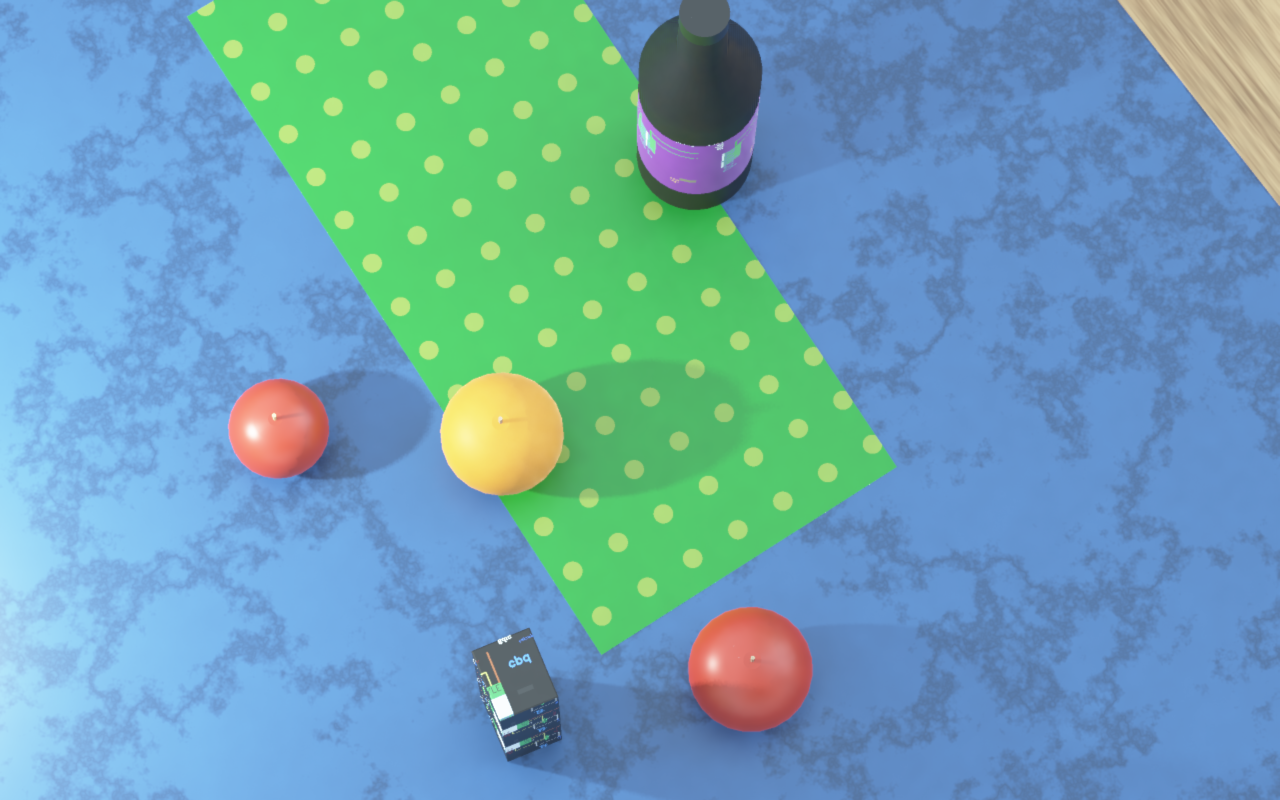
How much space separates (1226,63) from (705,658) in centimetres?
124.0

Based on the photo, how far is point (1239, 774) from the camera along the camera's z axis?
263.4 cm

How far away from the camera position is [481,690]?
2573mm

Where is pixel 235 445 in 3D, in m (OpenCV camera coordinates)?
(-0.257, 0.029, 2.634)

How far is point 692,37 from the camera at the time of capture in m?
2.430

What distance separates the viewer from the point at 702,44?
243.7cm

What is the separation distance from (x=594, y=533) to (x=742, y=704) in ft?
0.538

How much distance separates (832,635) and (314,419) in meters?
0.358

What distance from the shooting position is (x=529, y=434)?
2609 mm

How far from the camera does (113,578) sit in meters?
2.656

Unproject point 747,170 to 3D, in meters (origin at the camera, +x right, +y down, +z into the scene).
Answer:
(0.070, -0.149, 2.696)

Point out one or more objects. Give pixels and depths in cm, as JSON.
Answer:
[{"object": "bottle", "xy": [697, 106], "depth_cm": 251.2}]

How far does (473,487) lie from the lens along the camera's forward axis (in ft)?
8.648

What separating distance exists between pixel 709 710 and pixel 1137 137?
48.2 centimetres

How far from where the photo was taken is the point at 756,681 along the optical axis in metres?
2.573
